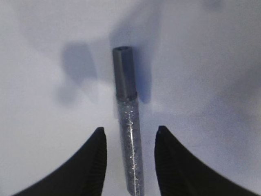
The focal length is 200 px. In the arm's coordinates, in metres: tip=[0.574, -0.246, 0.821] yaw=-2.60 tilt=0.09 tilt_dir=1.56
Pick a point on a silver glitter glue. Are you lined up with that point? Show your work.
Silver glitter glue: pixel (127, 102)
Going straight down, the gripper lands at: (129, 119)
Gap right in the image: about -0.002 m
Gap up in the image: about 0.013 m
Image right, in the arm's axes = (cos(yaw), sin(yaw)) = (cos(-2.60), sin(-2.60)) = (-0.857, -0.516)
Image up, in the arm's axes = (-sin(yaw), cos(yaw)) = (0.516, -0.857)
Move = gap right * image right + gap up * image up = -0.002 * (-0.857, -0.516) + 0.013 * (0.516, -0.857) = (0.008, -0.010) m
New position = tip + move = (0.574, -0.246) + (0.008, -0.010) = (0.582, -0.256) m
Distance to move = sqrt(0.008^2 + (-0.010)^2) = 0.013 m
Lined up (within 0.02 m)? 0.013 < 0.02, so yes
